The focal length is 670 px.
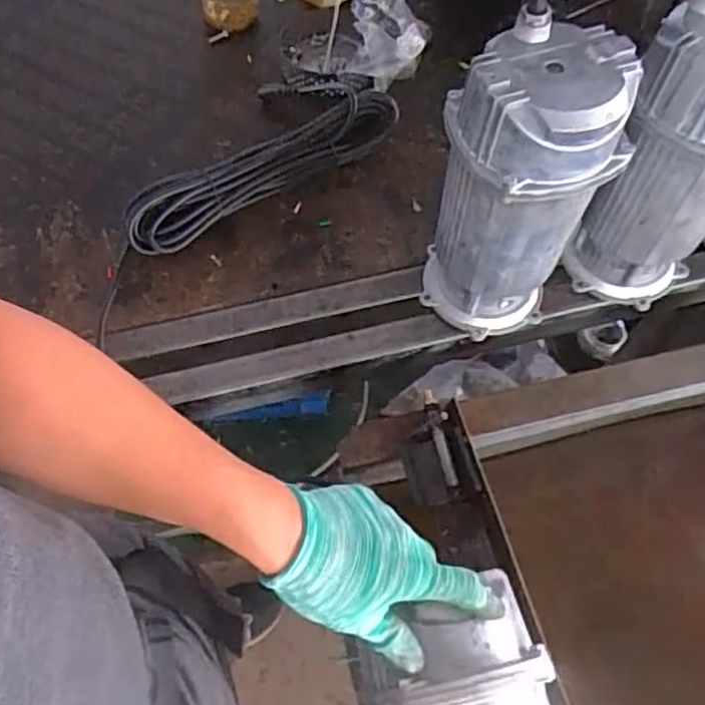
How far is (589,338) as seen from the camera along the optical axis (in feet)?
4.72

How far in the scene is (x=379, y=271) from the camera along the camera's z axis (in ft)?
2.53

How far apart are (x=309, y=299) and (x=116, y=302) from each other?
22.5 cm

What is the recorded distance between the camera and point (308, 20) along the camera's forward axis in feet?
3.19

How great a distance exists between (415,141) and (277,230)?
8.52 inches

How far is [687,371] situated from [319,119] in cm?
50.7

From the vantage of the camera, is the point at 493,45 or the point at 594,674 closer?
the point at 493,45

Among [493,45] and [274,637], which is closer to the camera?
[493,45]

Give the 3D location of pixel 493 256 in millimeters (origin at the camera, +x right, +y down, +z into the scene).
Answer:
(127, -89, 616)

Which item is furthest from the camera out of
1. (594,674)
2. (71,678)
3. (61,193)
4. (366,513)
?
(61,193)

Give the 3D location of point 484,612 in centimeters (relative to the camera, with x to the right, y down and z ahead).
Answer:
(9.0, 17.8, 48.5)

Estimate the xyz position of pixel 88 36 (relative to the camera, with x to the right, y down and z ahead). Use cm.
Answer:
(-42.4, -50.8, 102.2)

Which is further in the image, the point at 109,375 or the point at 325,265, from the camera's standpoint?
the point at 325,265

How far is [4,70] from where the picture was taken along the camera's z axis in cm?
97.9

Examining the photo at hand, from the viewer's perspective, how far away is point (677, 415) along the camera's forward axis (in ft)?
2.64

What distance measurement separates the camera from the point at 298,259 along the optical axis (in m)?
0.78

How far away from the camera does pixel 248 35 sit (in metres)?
0.96

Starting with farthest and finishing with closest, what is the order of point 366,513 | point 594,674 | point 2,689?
1. point 594,674
2. point 366,513
3. point 2,689

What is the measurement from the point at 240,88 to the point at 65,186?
10.90 inches

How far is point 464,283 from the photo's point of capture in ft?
2.22

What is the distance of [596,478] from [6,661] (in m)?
0.65

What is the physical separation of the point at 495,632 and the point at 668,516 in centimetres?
35.3

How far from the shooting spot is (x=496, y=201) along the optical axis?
542 millimetres
